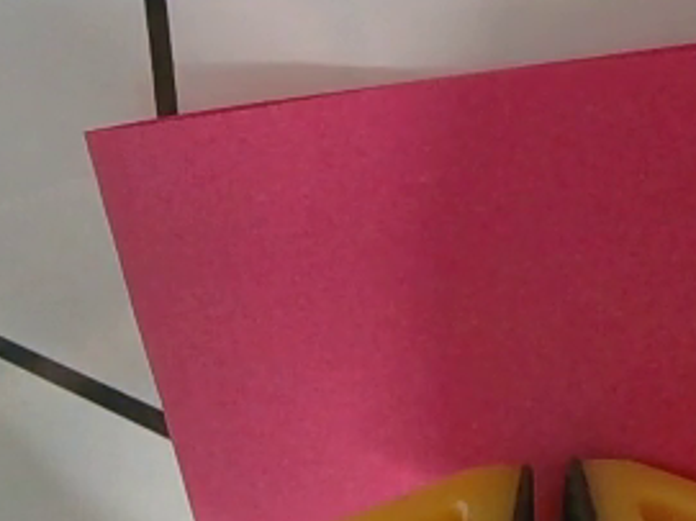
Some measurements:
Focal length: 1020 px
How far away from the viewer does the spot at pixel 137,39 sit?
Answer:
The spot at pixel 137,39 appears at a camera distance of 11.9 centimetres.
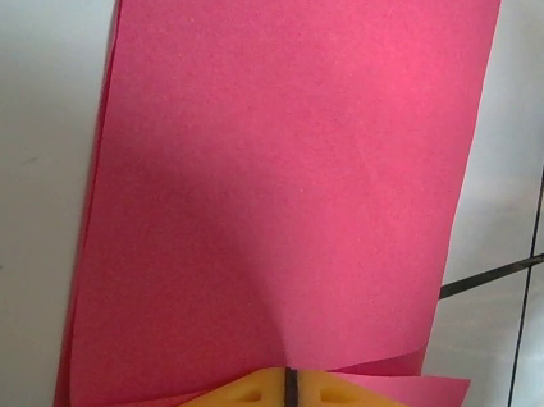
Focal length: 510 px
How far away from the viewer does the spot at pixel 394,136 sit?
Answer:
The spot at pixel 394,136 appears at a camera distance of 11.1 centimetres.
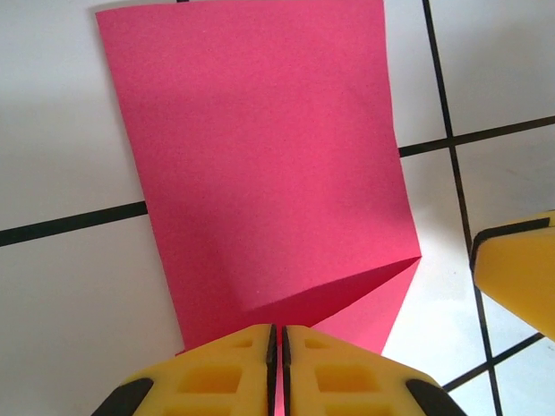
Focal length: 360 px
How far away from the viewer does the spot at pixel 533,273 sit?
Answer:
The spot at pixel 533,273 appears at a camera distance of 8.6 centimetres.
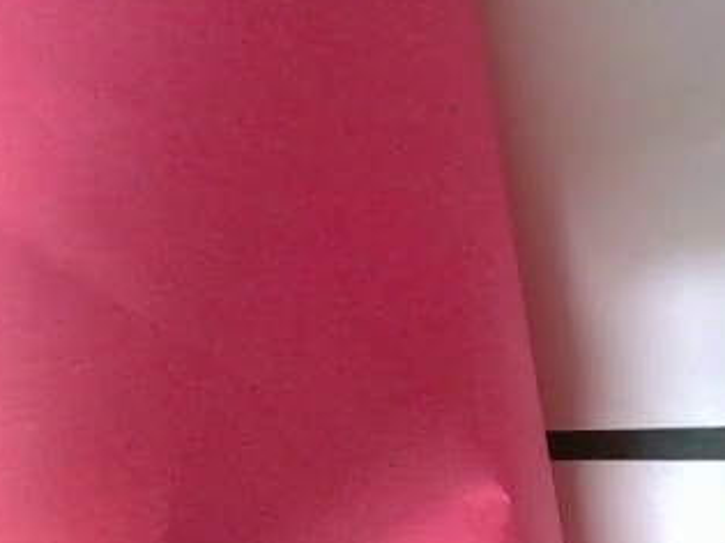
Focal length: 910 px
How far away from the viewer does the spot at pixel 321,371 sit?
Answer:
The spot at pixel 321,371 appears at a camera distance of 10.3 centimetres.
